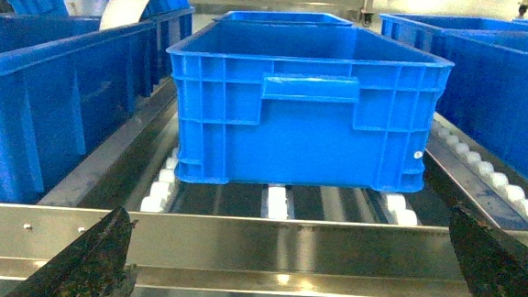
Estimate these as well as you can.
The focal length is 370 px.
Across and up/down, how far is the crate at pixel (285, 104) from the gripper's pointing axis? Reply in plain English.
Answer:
You'd move 22mm right and 108mm down.
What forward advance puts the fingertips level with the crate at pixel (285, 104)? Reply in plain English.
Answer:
Roughly 293mm ahead of the tips.
